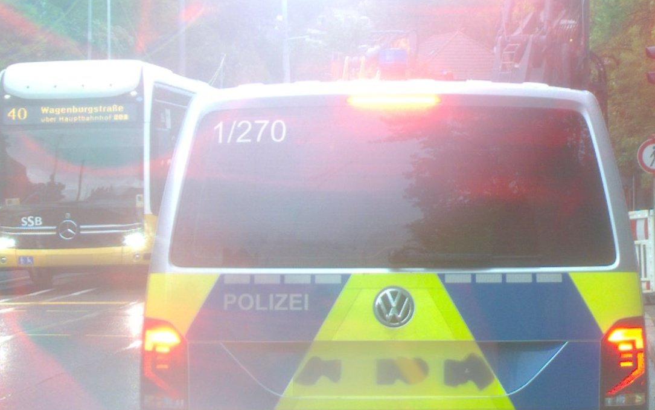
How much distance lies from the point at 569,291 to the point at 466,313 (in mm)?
356

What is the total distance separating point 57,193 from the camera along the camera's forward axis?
3225cm

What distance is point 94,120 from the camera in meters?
31.3

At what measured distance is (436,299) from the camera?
6966 mm

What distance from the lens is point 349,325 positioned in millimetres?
6996

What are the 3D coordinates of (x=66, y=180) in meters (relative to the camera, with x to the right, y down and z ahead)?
(-4.25, -0.39, 33.87)

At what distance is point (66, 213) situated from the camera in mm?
31056

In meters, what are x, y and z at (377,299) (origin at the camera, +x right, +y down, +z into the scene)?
(0.17, 0.31, 6.97)

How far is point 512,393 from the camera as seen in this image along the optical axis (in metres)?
6.99

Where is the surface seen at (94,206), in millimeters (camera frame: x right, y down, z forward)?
(-3470, 27, 30929)

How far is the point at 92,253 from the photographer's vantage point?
31.0 m

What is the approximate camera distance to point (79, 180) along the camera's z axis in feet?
111

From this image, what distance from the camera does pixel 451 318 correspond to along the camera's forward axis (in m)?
6.99
